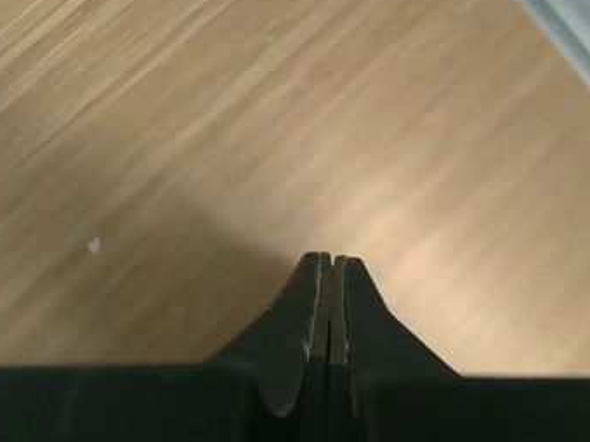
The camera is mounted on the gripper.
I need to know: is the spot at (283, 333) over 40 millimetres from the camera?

Yes.

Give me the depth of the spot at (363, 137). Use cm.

25.6 centimetres.

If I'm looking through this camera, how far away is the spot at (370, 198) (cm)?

25.6 centimetres.

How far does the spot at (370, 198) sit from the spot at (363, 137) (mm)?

23 millimetres.

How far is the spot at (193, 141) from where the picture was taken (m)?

0.249 metres.

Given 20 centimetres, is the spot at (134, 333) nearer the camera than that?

No.

